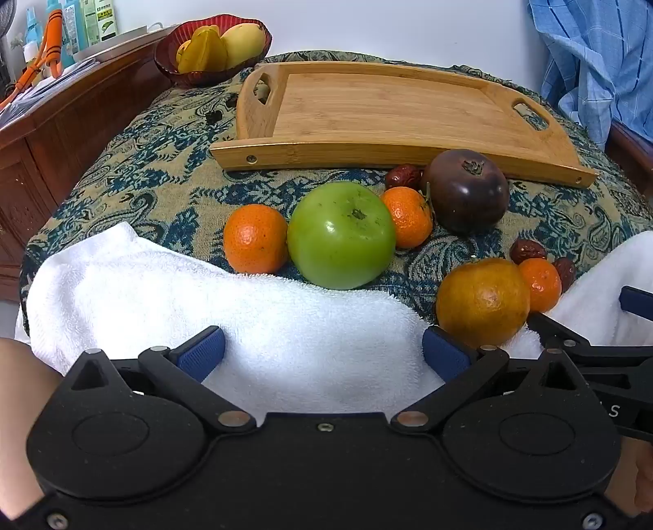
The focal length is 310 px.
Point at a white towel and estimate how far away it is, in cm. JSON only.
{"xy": [163, 294], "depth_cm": 15.3}
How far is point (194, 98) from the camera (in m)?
0.386
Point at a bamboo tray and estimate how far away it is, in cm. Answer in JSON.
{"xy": [379, 109], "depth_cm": 30.2}
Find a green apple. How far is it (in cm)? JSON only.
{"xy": [340, 235], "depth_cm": 14.4}
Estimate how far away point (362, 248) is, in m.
0.147
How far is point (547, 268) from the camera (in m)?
0.161
